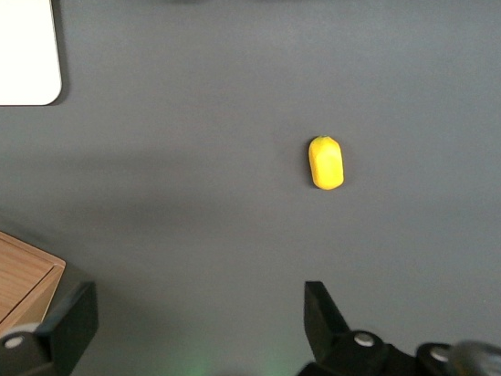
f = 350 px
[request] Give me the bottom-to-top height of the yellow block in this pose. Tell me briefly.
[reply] I'd say 4.5 centimetres.
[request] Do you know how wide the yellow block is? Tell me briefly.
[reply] It measures about 4.3 centimetres.
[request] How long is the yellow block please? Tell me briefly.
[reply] Maybe 7.8 centimetres.
